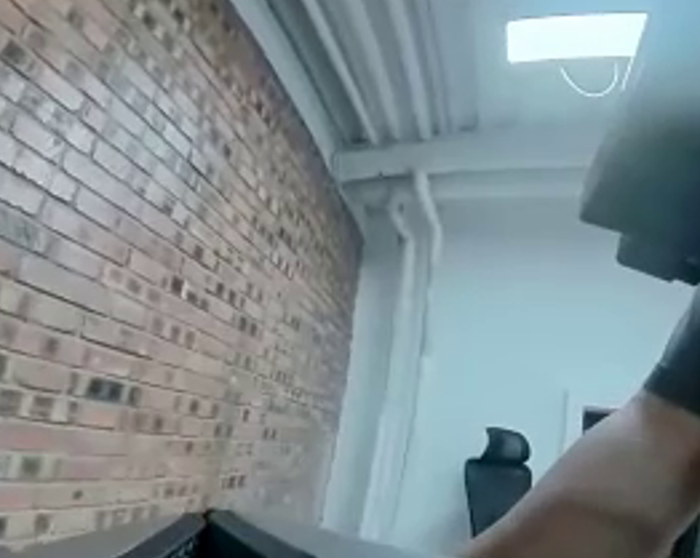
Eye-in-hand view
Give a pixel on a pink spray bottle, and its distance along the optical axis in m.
Not in this picture.
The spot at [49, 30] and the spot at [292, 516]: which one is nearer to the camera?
spot at [49, 30]
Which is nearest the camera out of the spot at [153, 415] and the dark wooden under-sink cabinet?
Not found.
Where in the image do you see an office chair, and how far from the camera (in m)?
[503, 473], 2.00 meters
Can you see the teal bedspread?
No.
